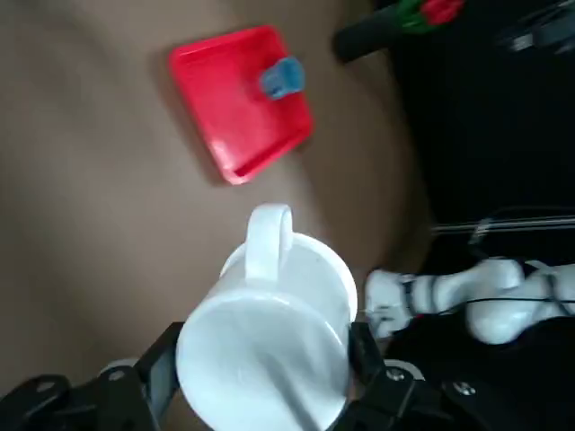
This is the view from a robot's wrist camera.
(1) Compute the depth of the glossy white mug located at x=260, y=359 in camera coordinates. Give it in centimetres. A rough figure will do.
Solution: 12
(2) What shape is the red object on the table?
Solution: Rectangular with rounded corners
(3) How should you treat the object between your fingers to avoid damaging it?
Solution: Grip it firmly but gently; avoid dropping it
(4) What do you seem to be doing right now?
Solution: Holding a white mug over a table
